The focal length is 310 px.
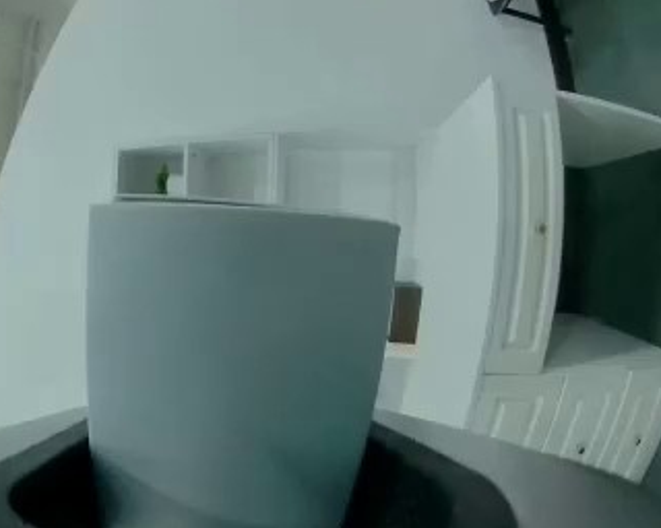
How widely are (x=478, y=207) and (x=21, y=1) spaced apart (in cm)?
505.6

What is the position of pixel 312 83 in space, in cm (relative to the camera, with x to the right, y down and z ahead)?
(-3.4, -69.2, 112.4)

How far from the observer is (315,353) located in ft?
0.246

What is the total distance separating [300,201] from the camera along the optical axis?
1216 millimetres

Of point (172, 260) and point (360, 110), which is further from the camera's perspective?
point (360, 110)

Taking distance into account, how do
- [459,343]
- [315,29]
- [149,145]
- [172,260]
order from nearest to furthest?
[172,260] → [459,343] → [149,145] → [315,29]

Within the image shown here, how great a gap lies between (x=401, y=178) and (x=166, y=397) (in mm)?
1217

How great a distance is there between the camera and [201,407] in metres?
0.067

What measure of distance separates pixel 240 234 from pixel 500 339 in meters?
0.695

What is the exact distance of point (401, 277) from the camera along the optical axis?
3.891 ft

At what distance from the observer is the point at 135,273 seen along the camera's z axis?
6.1 cm

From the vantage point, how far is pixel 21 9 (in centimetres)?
194.0

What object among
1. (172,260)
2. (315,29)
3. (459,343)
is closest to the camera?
(172,260)

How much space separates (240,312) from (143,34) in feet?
5.802

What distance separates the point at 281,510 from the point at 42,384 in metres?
2.194

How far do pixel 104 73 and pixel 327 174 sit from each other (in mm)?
1267

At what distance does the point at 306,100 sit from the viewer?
113.8cm

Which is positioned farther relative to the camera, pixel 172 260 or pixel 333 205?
pixel 333 205

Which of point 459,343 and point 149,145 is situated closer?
point 459,343

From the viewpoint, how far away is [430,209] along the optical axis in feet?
3.294

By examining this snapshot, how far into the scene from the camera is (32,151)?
3.894 ft

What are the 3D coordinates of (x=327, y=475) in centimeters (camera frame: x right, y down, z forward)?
(0.2, 5.9, 8.0)

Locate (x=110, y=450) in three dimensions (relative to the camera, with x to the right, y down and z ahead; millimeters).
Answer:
(-54, 51, 62)
